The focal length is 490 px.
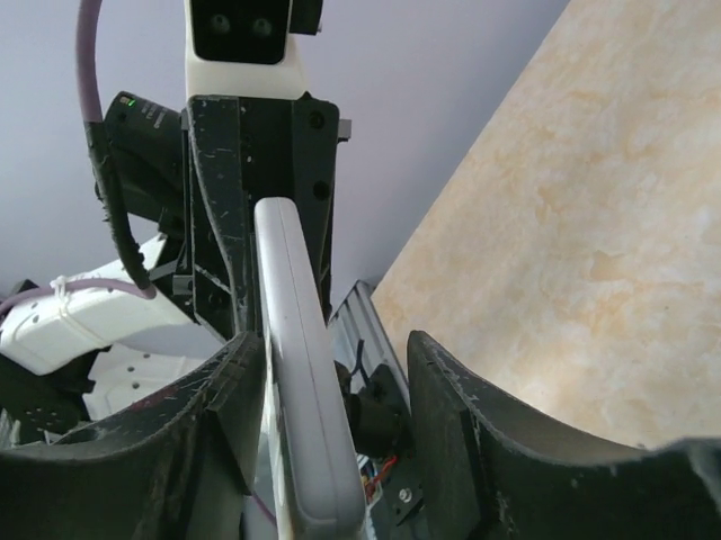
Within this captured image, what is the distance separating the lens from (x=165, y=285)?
13.61 inches

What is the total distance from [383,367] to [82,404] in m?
0.35

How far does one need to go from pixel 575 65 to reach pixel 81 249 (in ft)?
2.30

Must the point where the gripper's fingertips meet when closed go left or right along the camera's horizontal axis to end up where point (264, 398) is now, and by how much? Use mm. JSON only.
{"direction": "left", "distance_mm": 19}

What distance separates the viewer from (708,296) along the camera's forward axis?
0.34m

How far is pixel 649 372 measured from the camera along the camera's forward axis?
0.35 meters

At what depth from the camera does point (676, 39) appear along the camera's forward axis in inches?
17.87

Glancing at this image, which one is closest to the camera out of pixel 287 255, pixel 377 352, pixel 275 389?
pixel 275 389

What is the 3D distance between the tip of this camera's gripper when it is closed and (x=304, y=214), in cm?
7.4

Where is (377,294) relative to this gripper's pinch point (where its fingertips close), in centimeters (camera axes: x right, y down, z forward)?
(3.4, 1.6, 60.6)

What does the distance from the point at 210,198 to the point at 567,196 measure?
40.2cm

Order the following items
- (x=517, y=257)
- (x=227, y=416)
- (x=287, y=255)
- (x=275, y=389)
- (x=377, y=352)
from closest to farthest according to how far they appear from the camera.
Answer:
(x=227, y=416) → (x=275, y=389) → (x=287, y=255) → (x=517, y=257) → (x=377, y=352)

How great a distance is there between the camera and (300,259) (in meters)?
0.17

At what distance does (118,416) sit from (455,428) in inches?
2.31

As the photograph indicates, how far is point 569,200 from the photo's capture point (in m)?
0.49

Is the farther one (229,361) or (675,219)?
(675,219)

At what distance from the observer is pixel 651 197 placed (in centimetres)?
41.0

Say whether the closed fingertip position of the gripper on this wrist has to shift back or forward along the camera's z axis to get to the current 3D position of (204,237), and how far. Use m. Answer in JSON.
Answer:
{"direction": "forward", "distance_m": 0.073}

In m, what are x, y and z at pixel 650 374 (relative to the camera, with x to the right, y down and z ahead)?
(0.207, 0.074, 0.350)

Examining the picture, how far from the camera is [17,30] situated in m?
0.56

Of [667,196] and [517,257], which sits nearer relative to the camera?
[667,196]

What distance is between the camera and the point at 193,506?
0.07m

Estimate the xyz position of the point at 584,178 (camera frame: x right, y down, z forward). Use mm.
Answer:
(220, -90, 484)

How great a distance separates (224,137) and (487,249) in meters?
0.42

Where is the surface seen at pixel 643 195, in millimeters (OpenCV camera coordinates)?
(239, -63, 416)

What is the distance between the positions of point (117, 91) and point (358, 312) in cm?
46.0

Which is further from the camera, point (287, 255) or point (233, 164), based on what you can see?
point (233, 164)
